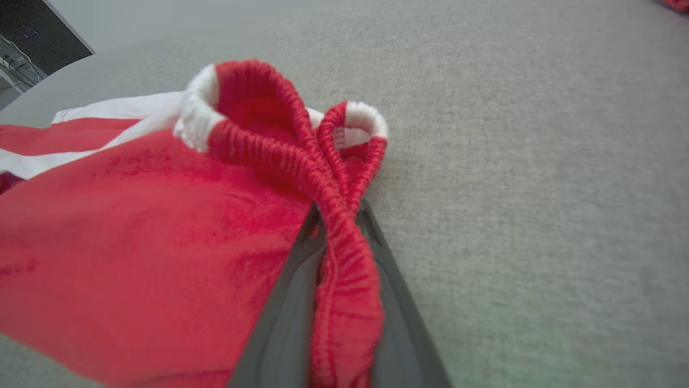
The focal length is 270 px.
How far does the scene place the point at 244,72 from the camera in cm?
8.6

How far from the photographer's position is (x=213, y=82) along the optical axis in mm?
83

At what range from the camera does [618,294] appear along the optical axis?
7.2 centimetres

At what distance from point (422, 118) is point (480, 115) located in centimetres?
2.6

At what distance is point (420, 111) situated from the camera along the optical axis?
0.130 meters

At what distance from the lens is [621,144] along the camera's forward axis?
0.319 feet

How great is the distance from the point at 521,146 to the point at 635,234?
0.152 ft

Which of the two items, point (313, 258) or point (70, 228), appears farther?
point (70, 228)

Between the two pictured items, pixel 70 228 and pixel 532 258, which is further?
pixel 70 228

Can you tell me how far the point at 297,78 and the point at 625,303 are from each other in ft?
0.606

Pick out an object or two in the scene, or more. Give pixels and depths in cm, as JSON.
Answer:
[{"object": "garment", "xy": [134, 231], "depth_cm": 10.8}]

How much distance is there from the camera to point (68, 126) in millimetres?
183

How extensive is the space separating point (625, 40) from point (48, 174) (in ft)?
1.056

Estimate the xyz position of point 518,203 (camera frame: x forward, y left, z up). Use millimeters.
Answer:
(93, -62, -5)

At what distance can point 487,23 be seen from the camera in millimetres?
169

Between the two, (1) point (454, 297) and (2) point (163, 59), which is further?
(2) point (163, 59)

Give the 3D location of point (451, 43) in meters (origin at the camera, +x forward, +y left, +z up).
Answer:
(0.162, -0.067, 0.090)

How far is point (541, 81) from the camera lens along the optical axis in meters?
0.125
